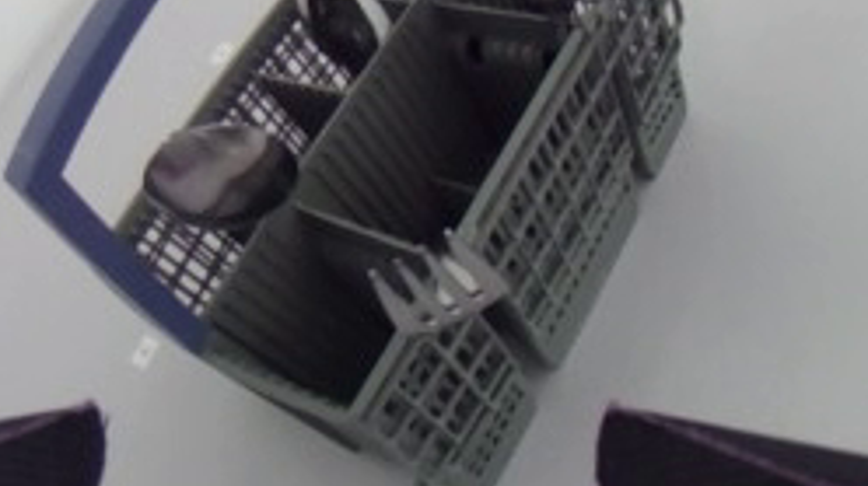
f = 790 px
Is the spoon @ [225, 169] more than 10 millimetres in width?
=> yes
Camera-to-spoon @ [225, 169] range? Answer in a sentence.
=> The spoon @ [225, 169] is at a depth of 233 millimetres.
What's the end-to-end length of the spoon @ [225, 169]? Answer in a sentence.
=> The longest side of the spoon @ [225, 169] is approximately 47 millimetres.
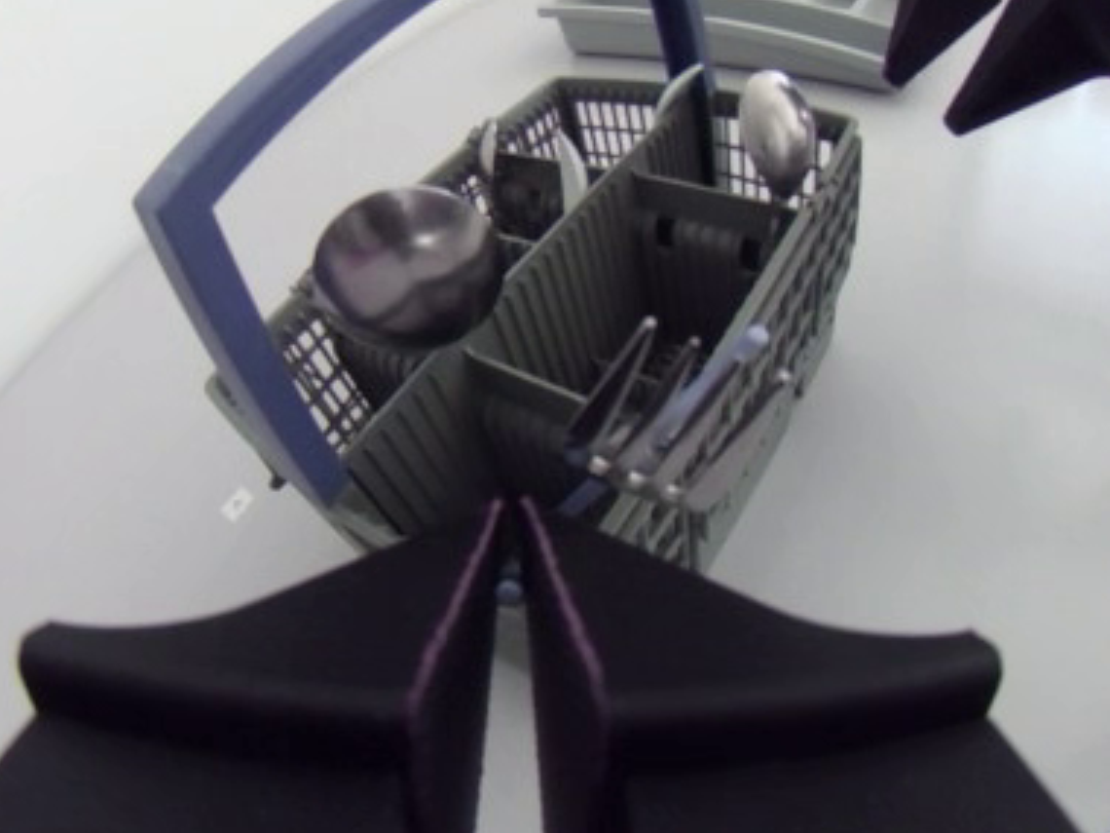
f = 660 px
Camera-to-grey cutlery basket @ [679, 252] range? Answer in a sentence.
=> The grey cutlery basket @ [679, 252] is at a depth of 245 millimetres.
